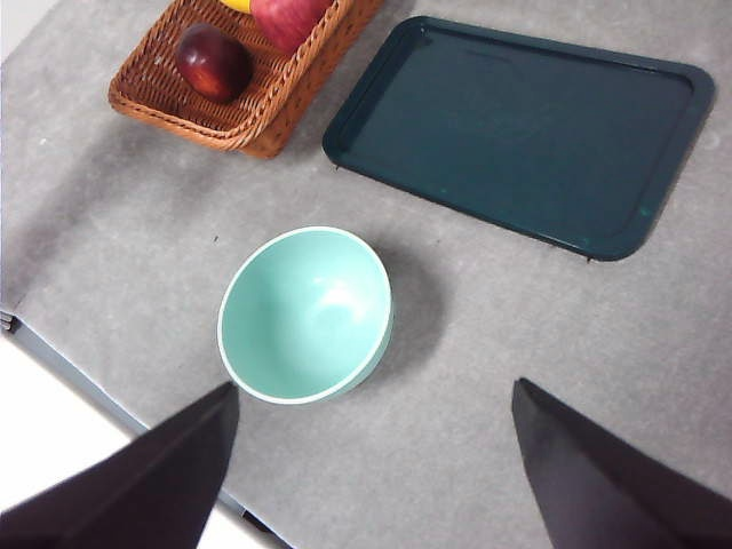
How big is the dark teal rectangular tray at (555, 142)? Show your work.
Real span: about 26.8 cm
Opposite edges: (370, 65), (675, 173)
Span in pixels = sqrt((675 - 370)^2 + (173 - 65)^2) = 324 px
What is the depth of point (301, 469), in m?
0.345
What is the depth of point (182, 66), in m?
0.459
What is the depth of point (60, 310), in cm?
47.1
